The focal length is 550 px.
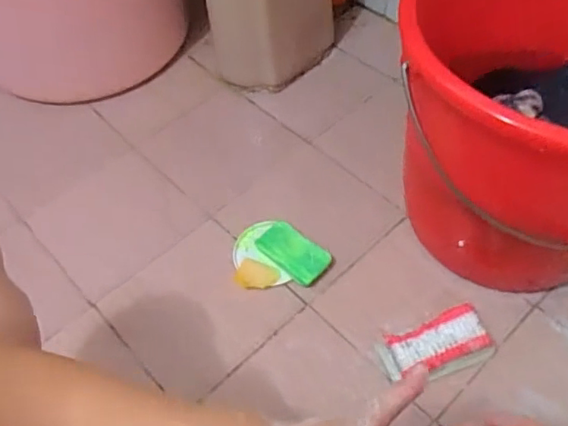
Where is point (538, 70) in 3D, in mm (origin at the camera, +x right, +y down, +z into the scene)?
(323, -181, 695)

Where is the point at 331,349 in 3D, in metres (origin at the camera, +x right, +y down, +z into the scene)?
(0.058, 0.167, 0.671)

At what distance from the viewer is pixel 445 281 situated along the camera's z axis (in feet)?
2.36

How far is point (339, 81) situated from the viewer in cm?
93.7

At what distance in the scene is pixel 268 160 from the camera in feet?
2.77

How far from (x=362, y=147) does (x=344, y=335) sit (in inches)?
12.19

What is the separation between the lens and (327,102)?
2.980 ft

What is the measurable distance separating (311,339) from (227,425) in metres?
0.33

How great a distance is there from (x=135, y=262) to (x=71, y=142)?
28.4cm

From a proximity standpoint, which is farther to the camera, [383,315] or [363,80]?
[363,80]

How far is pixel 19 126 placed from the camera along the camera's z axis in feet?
3.10

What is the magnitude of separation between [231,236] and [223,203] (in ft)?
0.20

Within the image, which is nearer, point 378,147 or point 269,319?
point 269,319

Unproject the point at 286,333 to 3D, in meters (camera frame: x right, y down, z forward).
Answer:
(0.003, 0.151, 0.685)

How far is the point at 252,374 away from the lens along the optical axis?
26.04 inches

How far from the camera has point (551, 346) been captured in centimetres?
65.7

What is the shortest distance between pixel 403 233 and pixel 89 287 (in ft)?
1.42

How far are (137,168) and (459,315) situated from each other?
1.723 ft

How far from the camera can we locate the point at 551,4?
0.63m

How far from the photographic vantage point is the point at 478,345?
639mm

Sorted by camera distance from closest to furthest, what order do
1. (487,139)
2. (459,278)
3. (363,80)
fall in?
(487,139) < (459,278) < (363,80)

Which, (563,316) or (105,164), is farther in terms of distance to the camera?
(105,164)

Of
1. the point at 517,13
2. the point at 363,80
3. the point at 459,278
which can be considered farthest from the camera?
the point at 363,80
